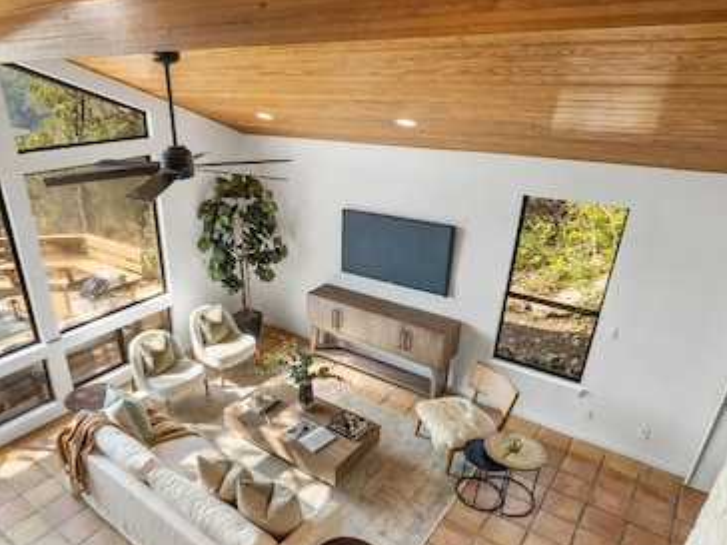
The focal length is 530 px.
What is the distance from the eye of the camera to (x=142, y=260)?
6029 millimetres

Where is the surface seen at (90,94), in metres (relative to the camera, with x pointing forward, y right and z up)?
(5.12, -2.75, 1.77)

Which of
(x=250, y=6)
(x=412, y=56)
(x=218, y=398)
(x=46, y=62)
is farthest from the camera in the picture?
(x=218, y=398)

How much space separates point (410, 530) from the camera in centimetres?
417

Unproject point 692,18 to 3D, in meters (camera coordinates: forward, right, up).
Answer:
(1.75, 0.91, 0.71)

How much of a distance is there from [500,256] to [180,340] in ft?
13.2

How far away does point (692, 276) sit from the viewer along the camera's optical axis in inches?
187

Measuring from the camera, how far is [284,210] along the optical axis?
269 inches

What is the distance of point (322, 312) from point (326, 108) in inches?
99.8

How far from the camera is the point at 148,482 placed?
3435 mm

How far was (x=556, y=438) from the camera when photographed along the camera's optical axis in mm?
5494

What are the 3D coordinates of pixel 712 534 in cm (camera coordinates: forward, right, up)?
(244, 148, -115)

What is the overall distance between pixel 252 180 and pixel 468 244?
276 cm

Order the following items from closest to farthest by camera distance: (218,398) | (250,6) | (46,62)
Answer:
1. (250,6)
2. (46,62)
3. (218,398)

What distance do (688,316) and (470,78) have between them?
9.95 feet

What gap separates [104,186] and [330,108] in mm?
2557

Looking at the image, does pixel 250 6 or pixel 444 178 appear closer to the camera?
pixel 250 6

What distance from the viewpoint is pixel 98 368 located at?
5.70m

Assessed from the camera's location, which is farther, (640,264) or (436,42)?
(640,264)

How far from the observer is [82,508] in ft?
13.1

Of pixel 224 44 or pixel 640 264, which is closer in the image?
pixel 224 44

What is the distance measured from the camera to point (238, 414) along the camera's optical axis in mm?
4871

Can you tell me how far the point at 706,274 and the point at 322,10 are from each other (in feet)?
12.9
